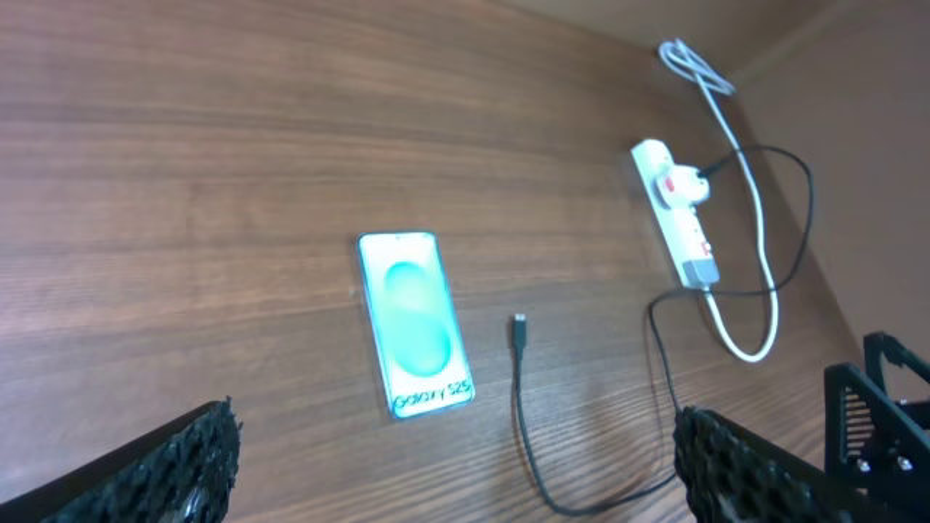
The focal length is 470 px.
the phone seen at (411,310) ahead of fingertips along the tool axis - 25 cm
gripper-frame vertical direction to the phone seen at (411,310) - down
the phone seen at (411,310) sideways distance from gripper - 4 cm to the left
